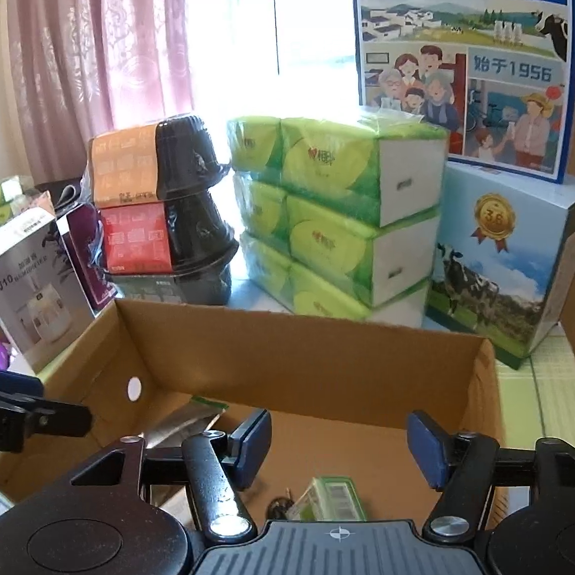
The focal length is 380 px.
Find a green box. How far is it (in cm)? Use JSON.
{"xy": [371, 264], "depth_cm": 32.1}
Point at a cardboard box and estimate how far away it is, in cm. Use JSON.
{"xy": [511, 234], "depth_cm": 32.8}
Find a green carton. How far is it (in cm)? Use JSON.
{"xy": [263, 203], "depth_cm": 42.0}
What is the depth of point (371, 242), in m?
0.308
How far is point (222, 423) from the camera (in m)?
0.357
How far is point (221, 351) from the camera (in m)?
0.323
